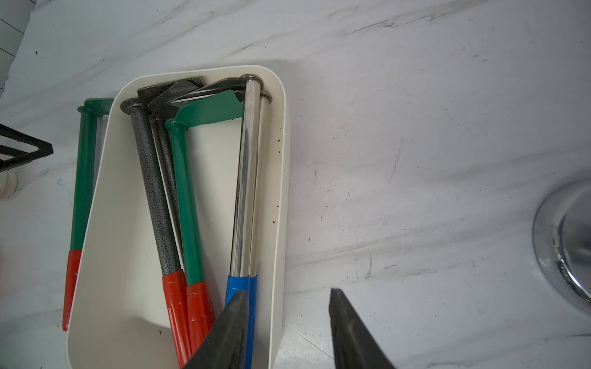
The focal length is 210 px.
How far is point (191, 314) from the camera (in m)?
0.247
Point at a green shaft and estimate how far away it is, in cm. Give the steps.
Location: (189, 227)
Edge pixels: (175, 119), (196, 282)
Span in pixels = sqrt((196 - 175)^2 + (282 - 119)^2) = 164 px
Actual span: about 22.6 cm
Depth = focal length * actual span / span in pixels = 210 * 22.6 / 164 = 28.9 cm
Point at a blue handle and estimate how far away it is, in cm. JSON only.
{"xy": [253, 278], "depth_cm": 26.7}
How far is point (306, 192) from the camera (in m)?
0.303
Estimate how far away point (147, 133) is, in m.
0.301
